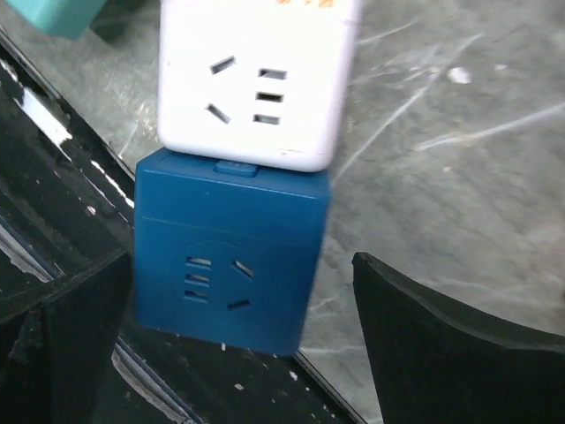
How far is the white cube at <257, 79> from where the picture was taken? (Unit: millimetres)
108 millimetres.
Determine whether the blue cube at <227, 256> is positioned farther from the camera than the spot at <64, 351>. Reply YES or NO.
YES.
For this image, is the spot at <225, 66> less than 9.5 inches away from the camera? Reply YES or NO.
YES.
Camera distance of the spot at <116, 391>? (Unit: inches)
8 inches.
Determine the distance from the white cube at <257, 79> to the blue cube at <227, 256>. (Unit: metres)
0.05 metres.
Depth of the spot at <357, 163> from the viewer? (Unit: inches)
7 inches.
